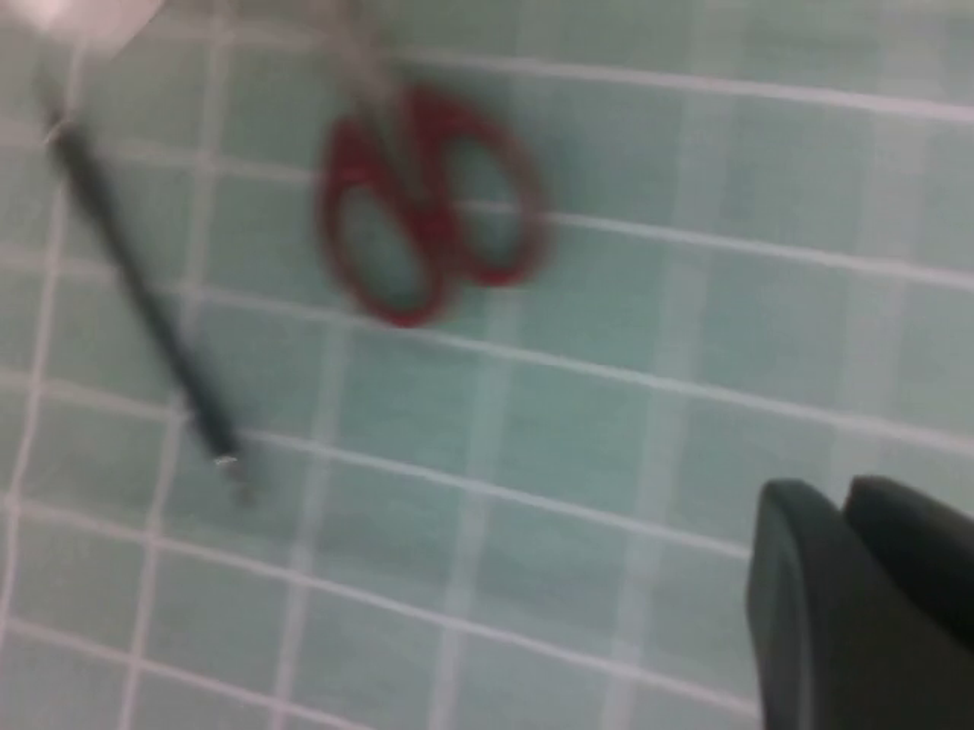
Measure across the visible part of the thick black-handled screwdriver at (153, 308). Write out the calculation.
Physical span: about 13.6 cm
Endpoints: (41, 94), (241, 475)
Span in the image = sqrt((241 - 41)^2 + (475 - 94)^2) = 430 px
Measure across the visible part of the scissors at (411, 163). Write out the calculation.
Physical span: about 6.0 cm
Endpoints: (324, 163), (530, 163)
Span in the image = 530 - 324 = 206 px
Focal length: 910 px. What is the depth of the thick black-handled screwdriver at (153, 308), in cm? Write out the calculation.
Depth = focal length * physical span / span in the image = 910 * 13.6 / 430 = 28.8 cm
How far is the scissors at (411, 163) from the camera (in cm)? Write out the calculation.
Depth = focal length * physical span / span in the image = 910 * 6.0 / 206 = 26.5 cm
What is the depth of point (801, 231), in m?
0.244
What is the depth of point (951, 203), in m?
0.236
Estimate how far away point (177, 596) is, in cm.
28.3
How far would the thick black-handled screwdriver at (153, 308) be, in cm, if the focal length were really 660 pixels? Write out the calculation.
Depth = focal length * physical span / span in the image = 660 * 13.6 / 430 = 20.9 cm
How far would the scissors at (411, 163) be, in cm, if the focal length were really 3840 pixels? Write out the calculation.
Depth = focal length * physical span / span in the image = 3840 * 6.0 / 206 = 111.8 cm
